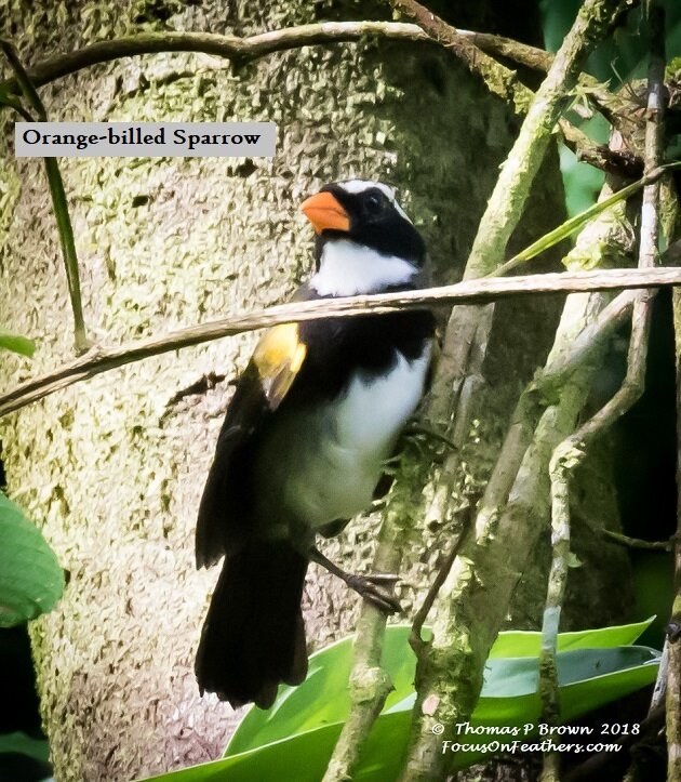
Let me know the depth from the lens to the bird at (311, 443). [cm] 41.8
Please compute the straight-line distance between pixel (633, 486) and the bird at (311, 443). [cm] 8.6
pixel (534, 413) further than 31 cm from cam Yes.
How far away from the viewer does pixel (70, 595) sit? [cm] 42.1
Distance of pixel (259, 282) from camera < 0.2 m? No.
